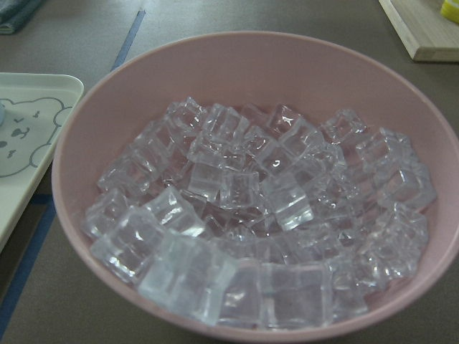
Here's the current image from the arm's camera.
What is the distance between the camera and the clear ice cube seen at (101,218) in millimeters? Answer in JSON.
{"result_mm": 150}
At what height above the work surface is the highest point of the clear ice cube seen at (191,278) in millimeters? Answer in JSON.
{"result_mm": 107}
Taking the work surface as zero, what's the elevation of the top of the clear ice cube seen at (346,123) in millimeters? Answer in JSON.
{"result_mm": 64}
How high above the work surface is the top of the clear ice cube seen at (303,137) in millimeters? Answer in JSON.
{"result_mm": 57}
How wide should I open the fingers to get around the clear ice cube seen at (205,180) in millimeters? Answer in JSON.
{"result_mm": 20}
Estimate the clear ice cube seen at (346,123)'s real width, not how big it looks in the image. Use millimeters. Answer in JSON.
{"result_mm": 24}
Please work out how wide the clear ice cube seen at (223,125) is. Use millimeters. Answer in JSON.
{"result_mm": 29}
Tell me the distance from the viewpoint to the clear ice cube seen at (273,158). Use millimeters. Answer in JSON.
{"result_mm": 226}
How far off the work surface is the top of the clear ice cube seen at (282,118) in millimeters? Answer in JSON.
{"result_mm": 52}
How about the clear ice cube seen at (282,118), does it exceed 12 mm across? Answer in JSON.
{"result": true}
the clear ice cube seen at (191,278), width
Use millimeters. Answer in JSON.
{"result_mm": 26}
